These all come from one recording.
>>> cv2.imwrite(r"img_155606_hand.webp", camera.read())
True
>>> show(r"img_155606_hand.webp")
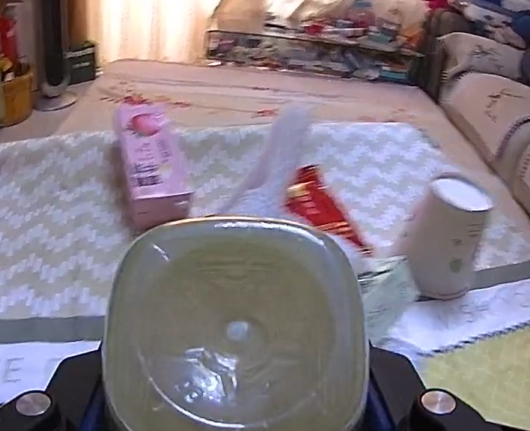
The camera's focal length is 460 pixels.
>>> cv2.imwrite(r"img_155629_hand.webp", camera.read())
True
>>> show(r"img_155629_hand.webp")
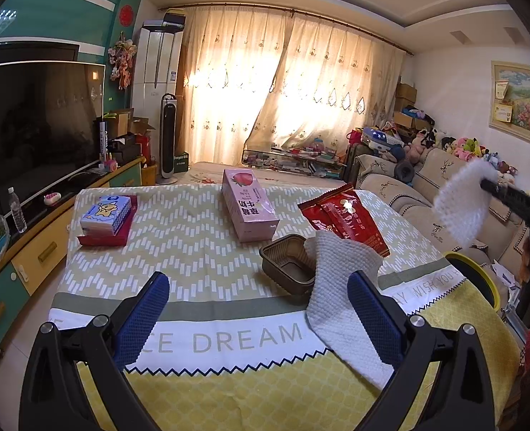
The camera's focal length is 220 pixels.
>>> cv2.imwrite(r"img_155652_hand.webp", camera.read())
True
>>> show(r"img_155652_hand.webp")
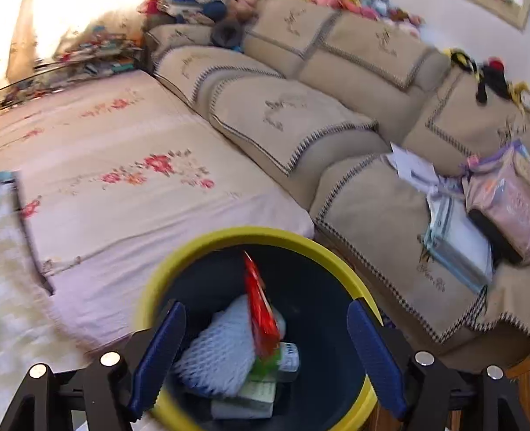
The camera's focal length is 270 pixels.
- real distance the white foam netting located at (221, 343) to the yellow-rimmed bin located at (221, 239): 11.1 centimetres.
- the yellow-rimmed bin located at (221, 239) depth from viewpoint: 26.1 centimetres.
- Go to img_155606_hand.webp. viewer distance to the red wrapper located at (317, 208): 36.9 centimetres.
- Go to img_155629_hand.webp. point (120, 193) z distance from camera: 29.6 centimetres.
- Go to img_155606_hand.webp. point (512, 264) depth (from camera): 42.0 centimetres.
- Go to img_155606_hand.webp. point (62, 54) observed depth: 221.1 centimetres.
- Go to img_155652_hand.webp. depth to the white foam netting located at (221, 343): 26.1 centimetres.
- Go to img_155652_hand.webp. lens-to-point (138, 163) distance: 102.2 centimetres.
